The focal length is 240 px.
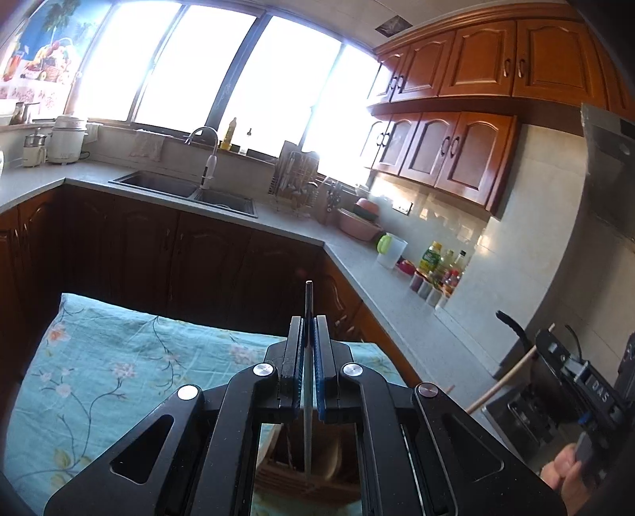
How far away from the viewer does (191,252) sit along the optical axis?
1084 millimetres

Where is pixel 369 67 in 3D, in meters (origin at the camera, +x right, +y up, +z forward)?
(0.527, 1.590, 1.499)

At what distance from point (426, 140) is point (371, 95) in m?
0.671

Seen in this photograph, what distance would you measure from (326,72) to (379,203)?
3.732ft

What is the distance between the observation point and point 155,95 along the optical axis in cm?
122.2

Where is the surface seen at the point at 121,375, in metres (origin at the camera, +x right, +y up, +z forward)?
(-0.297, -0.185, 0.280)

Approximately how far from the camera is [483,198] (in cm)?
70.9

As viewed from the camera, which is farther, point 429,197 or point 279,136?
point 279,136

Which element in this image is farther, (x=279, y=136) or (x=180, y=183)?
(x=279, y=136)

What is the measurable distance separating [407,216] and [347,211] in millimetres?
406

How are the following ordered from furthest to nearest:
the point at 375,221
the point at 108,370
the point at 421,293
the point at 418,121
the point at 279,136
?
the point at 375,221
the point at 279,136
the point at 418,121
the point at 421,293
the point at 108,370

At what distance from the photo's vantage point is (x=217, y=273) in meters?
1.166

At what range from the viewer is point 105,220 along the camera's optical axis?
87.7 cm

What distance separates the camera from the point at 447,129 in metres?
0.891

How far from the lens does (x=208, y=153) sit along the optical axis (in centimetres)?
136.7

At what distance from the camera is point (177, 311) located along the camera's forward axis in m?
1.191

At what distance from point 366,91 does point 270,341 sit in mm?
1789

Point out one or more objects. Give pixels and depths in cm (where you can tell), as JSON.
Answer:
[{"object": "wooden utensil holder", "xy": [278, 474]}, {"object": "thin metal utensil", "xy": [308, 294]}, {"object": "teal floral cloth", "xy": [119, 377], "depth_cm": 27.4}, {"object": "sink", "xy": [187, 191]}, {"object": "dish rack", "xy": [296, 179], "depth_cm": 142.2}, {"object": "wooden stick", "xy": [501, 384]}]
